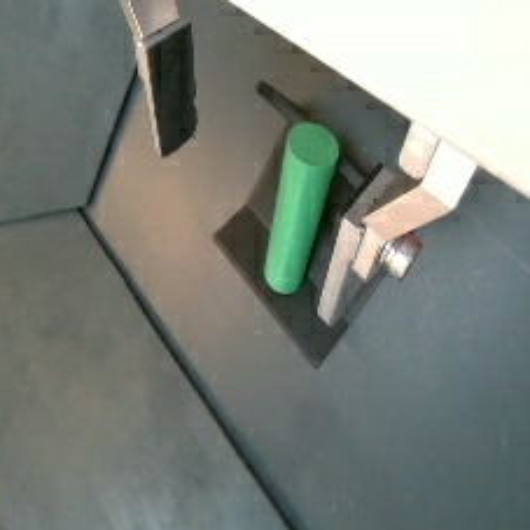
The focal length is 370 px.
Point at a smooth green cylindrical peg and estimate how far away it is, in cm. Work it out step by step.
Pixel: (311, 155)
Endpoints: (277, 205), (321, 212)
Size in the image = sqrt((321 - 277)^2 + (212 - 205)^2) = 45 px
Real size: about 2.9 cm
Distance = focal length * real size / size in the image = 370 * 2.9 / 45 = 23.8 cm
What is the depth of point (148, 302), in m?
0.41
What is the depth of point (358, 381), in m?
0.30
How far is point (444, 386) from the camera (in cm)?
26.8
